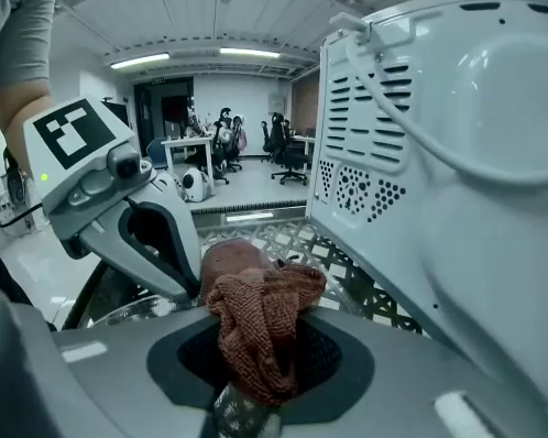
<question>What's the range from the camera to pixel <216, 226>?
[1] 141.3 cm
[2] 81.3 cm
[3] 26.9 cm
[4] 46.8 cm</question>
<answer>3</answer>
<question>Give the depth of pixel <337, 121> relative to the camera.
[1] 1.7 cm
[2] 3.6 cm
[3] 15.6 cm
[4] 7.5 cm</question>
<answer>3</answer>
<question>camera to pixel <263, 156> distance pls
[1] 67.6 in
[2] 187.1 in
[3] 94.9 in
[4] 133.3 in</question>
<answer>2</answer>
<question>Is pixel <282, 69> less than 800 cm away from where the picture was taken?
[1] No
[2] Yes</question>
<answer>2</answer>
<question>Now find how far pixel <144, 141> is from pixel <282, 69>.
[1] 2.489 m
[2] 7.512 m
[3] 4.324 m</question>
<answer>3</answer>
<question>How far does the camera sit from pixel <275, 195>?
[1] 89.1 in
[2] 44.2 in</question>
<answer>1</answer>
